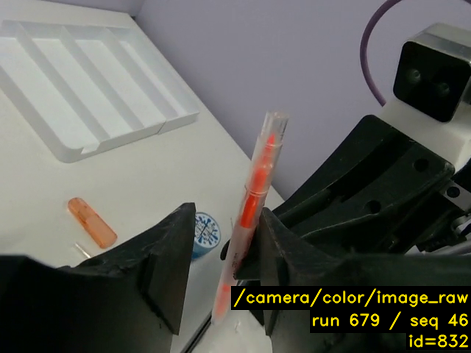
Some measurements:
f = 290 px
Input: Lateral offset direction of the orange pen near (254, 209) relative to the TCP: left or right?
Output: right
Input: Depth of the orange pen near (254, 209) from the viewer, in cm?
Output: approximately 12.8 cm
